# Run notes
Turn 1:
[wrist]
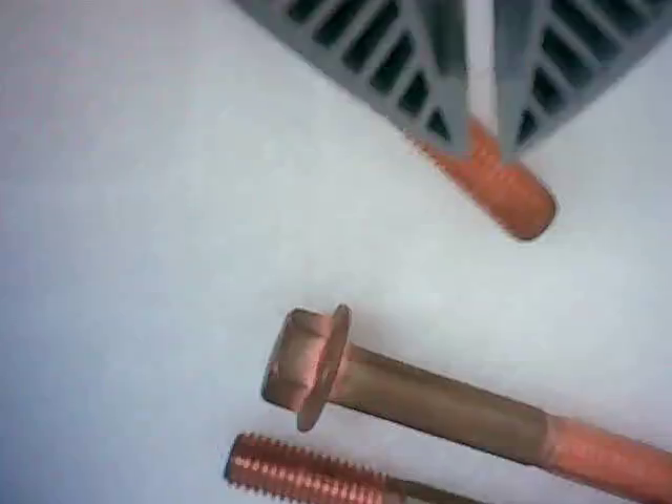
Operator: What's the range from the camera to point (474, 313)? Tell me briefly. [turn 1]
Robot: Roughly 164mm.
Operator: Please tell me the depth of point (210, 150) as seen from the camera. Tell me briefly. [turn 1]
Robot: The camera is 187mm from point (210, 150).
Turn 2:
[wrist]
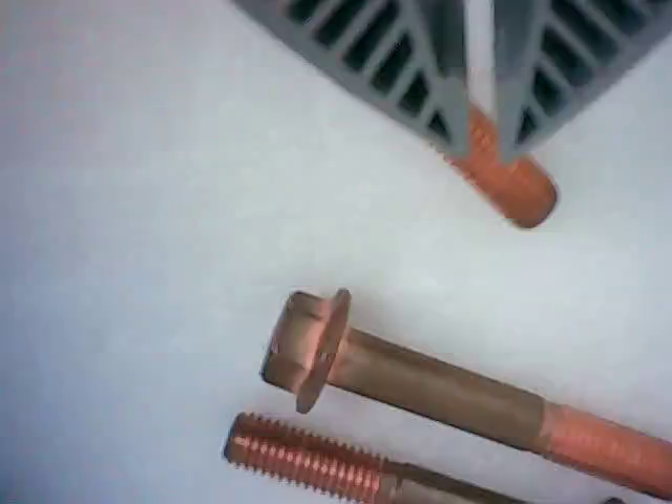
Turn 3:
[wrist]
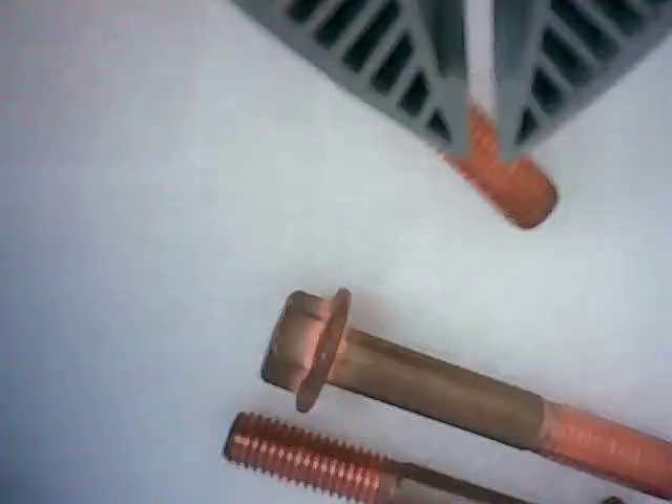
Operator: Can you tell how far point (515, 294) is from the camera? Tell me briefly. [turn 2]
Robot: Close to 168mm.
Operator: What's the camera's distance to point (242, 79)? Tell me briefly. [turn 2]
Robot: Looks like 200mm.
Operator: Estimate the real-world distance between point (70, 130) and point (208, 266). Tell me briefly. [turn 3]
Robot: Just about 84mm.
